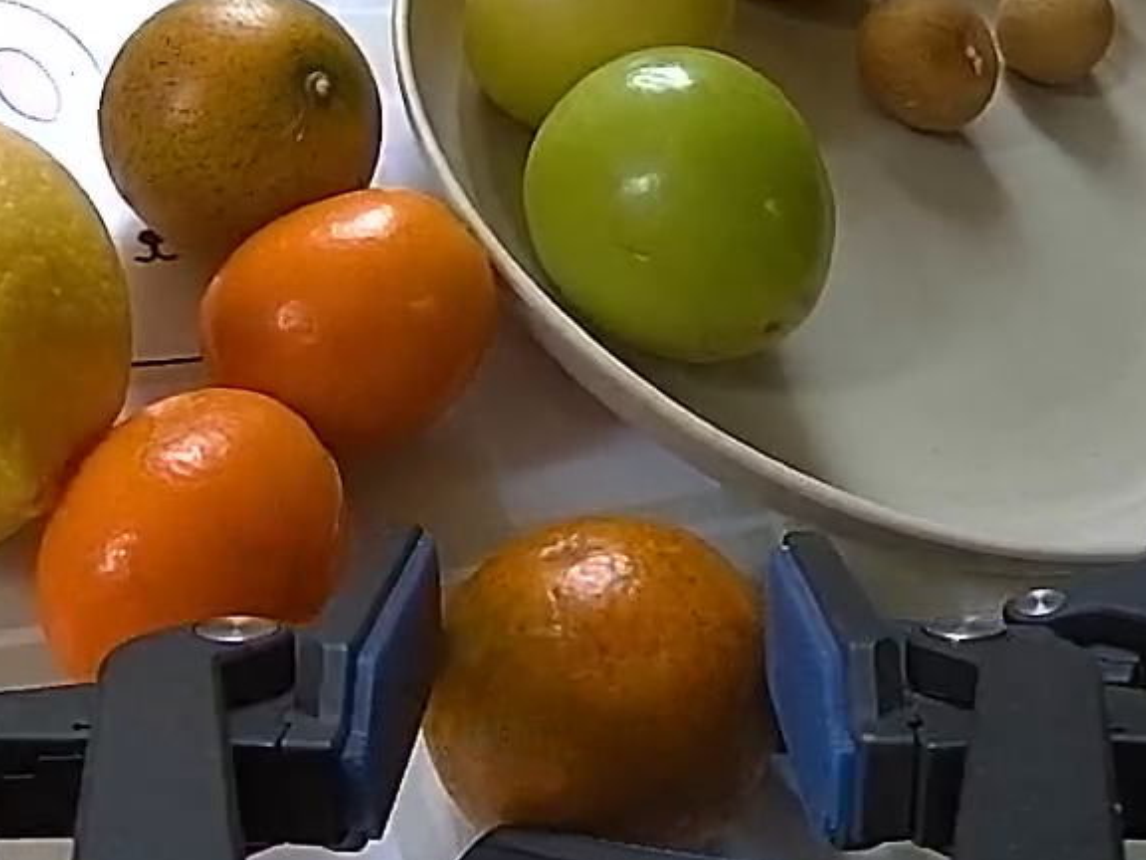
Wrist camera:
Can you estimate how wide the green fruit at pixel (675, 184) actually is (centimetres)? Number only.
4.4
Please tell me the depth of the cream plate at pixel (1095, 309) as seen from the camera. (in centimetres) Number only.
26.7
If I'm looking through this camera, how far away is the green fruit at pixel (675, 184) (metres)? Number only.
0.207
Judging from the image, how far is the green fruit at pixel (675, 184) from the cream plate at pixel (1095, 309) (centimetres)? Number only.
10.4
